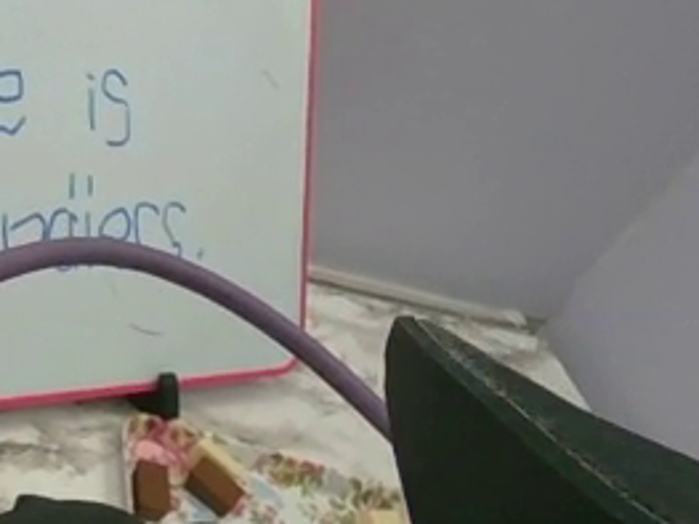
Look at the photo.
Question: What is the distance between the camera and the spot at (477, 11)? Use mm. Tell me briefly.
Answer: The depth at the spot at (477, 11) is 945 millimetres.

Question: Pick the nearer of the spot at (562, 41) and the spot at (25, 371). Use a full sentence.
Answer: Checking the spot at (562, 41) against the spot at (25, 371), the one with less depth is the spot at (25, 371).

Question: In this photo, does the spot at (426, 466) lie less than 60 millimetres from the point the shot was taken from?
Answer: No.

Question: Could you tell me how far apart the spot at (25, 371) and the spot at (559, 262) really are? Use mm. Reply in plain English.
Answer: Straight-line distance, the spot at (25, 371) to the spot at (559, 262): 654 millimetres.

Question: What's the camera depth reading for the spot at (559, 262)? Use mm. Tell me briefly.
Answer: The depth of the spot at (559, 262) is 1200 millimetres.

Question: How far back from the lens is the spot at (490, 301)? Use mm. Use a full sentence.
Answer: The distance between the lens and the spot at (490, 301) is 1206 millimetres.

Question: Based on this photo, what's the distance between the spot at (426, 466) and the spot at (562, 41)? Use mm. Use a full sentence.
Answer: The straight-line distance between the spot at (426, 466) and the spot at (562, 41) is 901 millimetres.

